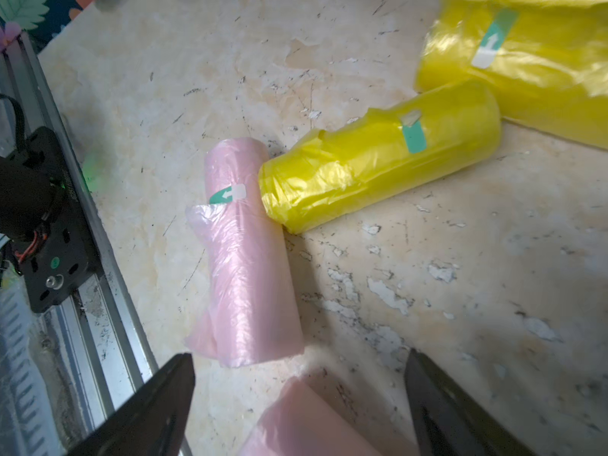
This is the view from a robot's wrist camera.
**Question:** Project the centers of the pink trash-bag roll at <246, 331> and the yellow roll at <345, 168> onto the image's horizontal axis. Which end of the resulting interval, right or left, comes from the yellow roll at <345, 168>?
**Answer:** right

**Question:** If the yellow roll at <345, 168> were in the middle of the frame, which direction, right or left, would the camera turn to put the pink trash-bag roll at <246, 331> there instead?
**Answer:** left

